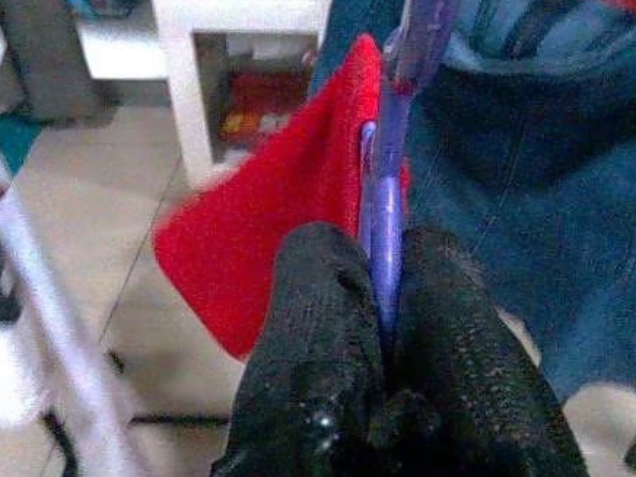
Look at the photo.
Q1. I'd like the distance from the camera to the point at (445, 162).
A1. about 471 mm

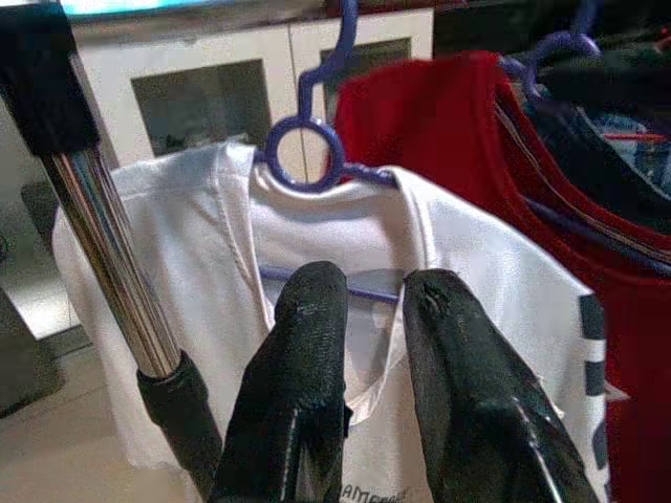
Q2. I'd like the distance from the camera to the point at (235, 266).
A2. about 236 mm

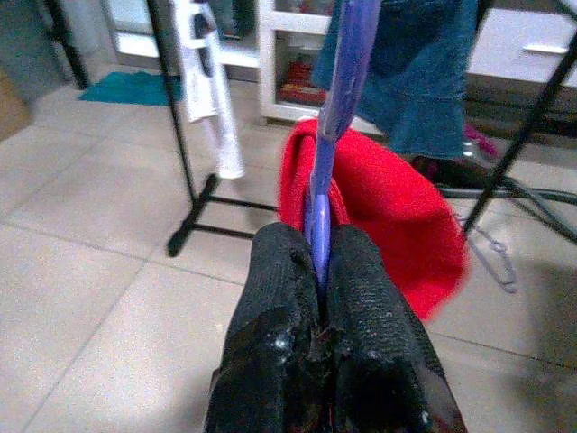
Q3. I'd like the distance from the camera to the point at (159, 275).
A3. about 948 mm

